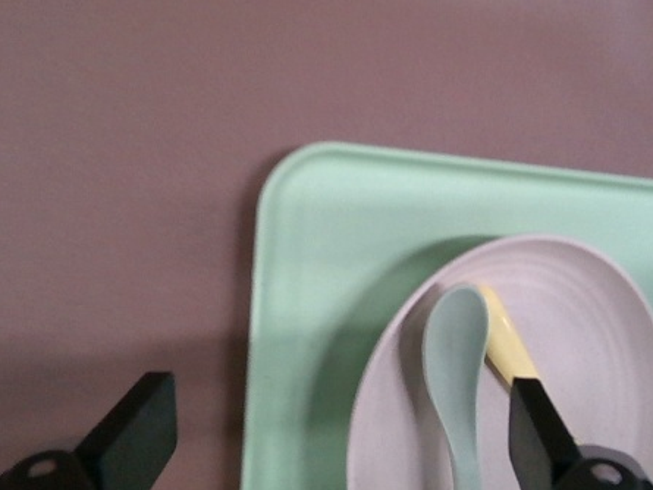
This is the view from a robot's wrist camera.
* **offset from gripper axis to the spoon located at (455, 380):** right: 1.7 inches, then down: 0.9 inches
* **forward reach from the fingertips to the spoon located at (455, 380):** 2.9 inches
